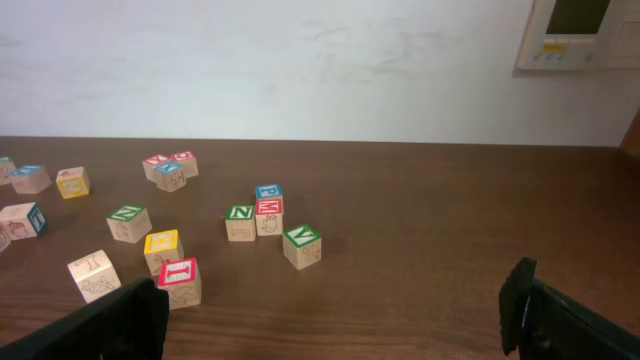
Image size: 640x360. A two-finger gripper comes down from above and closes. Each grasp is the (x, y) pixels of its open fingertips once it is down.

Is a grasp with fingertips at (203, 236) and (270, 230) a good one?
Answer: No

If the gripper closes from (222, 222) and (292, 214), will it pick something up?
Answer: Yes

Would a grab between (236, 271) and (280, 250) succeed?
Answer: No

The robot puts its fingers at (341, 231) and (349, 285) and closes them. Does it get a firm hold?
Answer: No

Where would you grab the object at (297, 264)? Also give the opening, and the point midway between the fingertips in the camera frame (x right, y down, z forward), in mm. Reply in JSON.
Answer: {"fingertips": [[268, 255], [335, 250]], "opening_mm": 71, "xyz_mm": [-16, 79, 345]}

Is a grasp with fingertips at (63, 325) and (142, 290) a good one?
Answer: No

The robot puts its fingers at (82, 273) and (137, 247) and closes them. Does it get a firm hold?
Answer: No

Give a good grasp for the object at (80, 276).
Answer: [[47, 295], [145, 276]]

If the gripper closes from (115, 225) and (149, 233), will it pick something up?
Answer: Yes

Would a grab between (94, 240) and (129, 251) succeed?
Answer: No

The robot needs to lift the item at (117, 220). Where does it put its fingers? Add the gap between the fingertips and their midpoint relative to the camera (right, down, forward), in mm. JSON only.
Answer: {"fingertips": [[104, 226], [152, 240]], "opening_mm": 71, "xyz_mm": [-218, 62, 371]}

